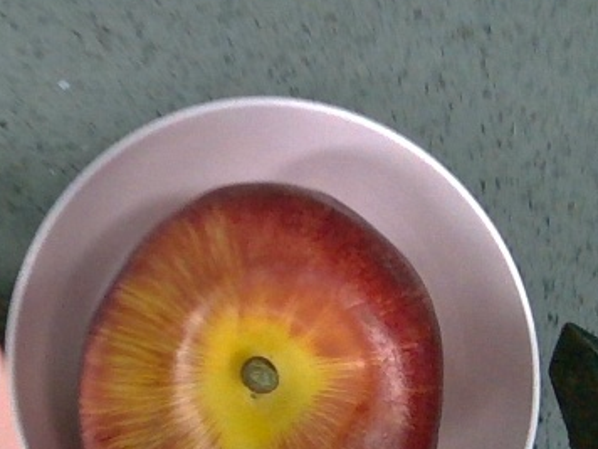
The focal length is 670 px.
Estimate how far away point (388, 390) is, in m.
0.120
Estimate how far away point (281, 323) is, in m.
0.122
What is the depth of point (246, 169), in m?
0.168
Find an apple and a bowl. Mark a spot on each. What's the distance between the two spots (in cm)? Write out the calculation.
Apple: at (259, 377), depth ≈ 12.1 cm
Bowl: at (456, 268), depth ≈ 16.1 cm
Gap across the image ≈ 5.4 cm
Depth gap = 16.1 - 12.1 = 4.0 cm
Distance = √(gap across the image² + depth gap²) = √(5.4² + 4.0²) = 6.7 cm
